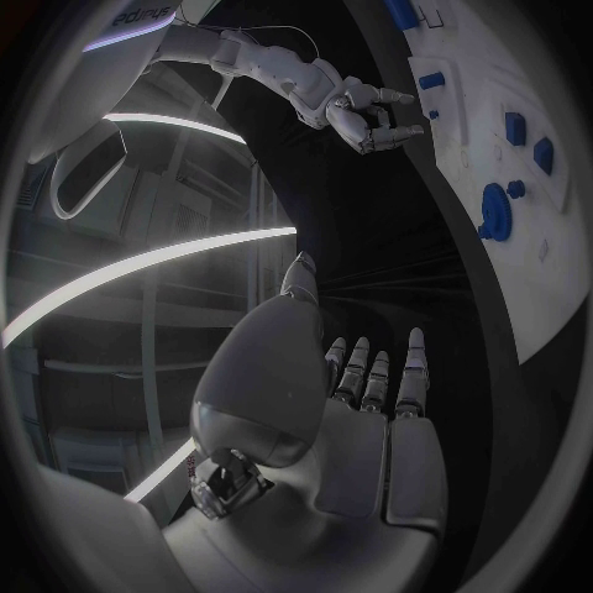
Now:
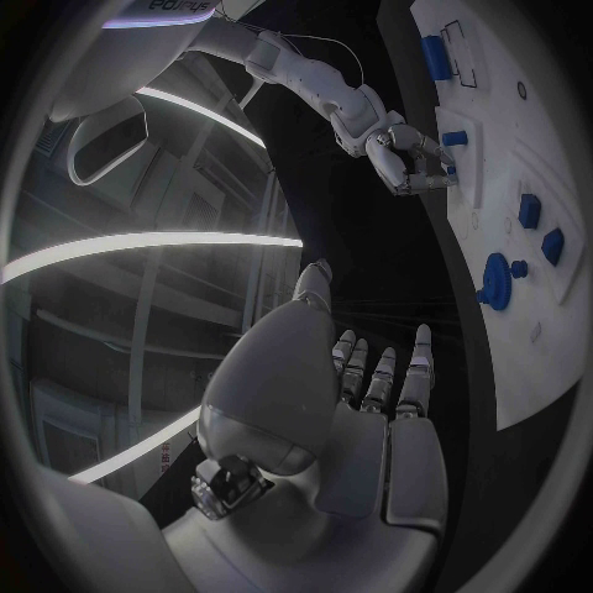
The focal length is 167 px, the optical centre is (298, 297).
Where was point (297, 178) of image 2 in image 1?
[280, 165]
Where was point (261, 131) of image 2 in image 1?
[237, 127]
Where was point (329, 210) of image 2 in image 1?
[317, 190]
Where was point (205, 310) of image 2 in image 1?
[209, 318]
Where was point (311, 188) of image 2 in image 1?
[297, 171]
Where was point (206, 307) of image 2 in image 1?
[210, 314]
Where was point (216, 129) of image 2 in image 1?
[193, 136]
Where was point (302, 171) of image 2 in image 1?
[284, 156]
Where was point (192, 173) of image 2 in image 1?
[175, 186]
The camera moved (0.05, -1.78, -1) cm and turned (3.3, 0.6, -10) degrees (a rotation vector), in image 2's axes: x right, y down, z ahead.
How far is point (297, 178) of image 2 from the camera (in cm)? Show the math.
Same point in image 1: (280, 165)
Lens distortion: too large to triangulate
Depth by eye: about 142.6 cm
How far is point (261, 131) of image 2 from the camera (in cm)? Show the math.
Same point in image 1: (237, 127)
Lens distortion: too large to triangulate
Depth by eye: about 125.6 cm
